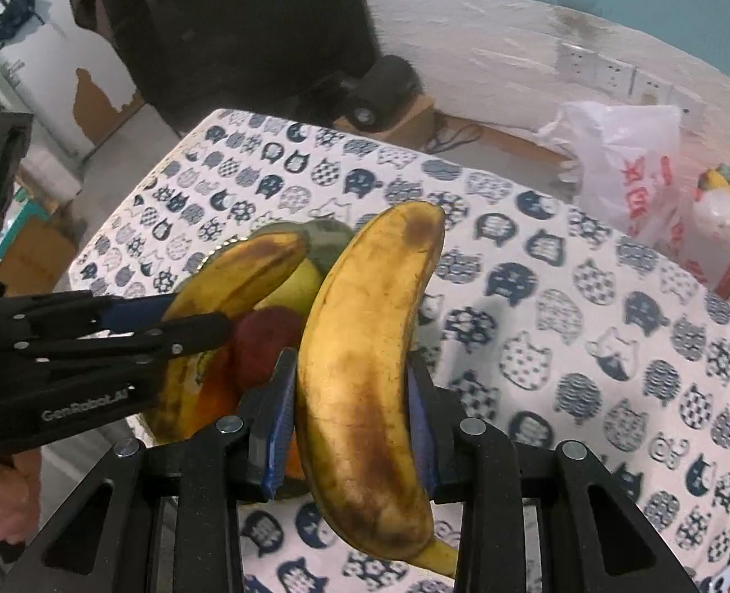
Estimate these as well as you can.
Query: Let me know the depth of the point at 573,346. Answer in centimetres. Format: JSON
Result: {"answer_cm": 22.3}
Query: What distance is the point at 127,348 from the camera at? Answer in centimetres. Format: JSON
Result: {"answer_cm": 11.2}
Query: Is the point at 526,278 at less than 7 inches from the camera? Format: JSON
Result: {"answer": false}
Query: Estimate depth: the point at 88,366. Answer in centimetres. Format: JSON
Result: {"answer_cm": 8.8}
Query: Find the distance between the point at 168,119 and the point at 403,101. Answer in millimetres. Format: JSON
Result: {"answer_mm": 866}
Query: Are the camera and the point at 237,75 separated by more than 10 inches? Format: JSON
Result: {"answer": true}
